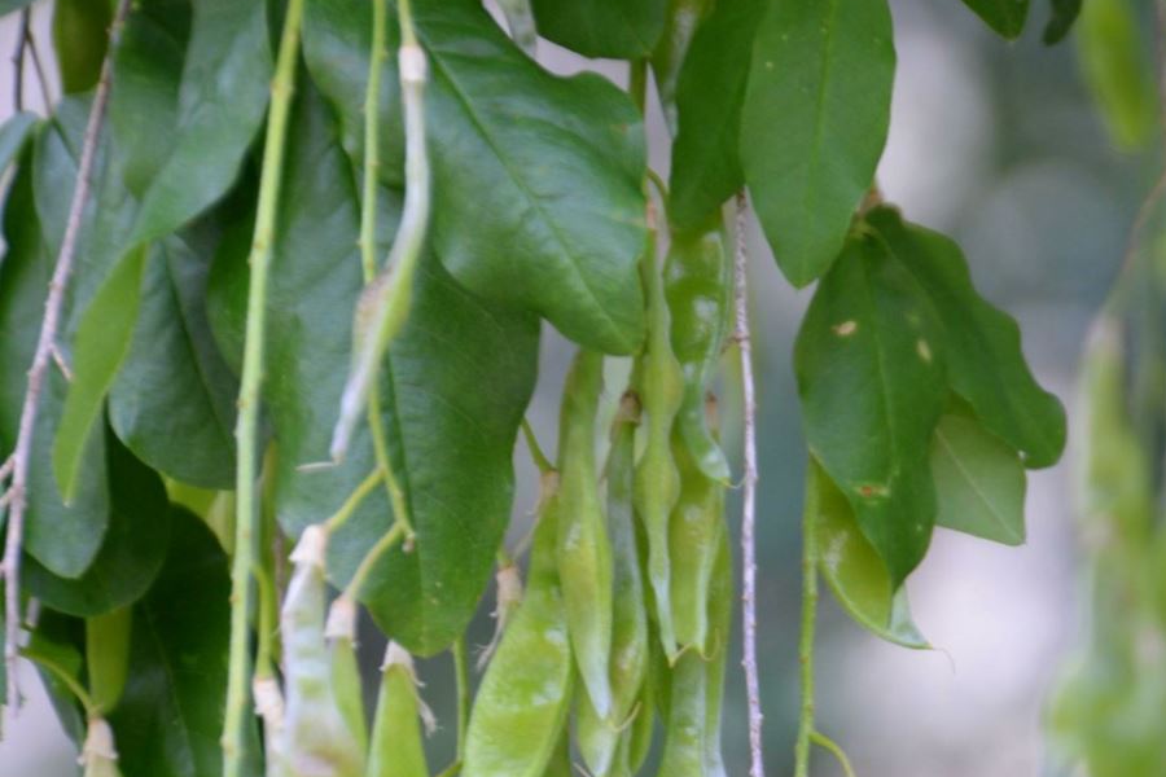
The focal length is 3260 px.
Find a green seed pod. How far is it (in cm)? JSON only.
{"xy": [658, 444], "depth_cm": 39.7}
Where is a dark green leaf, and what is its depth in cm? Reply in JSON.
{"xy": [420, 407], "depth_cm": 37.6}
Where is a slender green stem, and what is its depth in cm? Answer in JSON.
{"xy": [239, 661], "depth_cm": 35.3}
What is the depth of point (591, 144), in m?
0.373
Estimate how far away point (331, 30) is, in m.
0.373
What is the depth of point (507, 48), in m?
0.375
